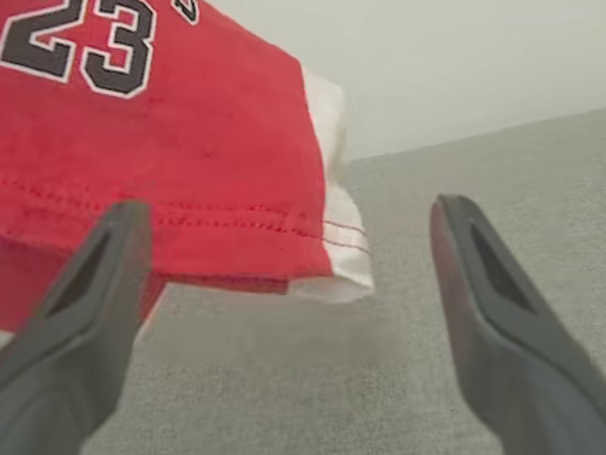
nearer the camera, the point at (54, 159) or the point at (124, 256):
The point at (124, 256).
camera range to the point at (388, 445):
26.3cm.
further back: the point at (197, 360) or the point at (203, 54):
The point at (197, 360).
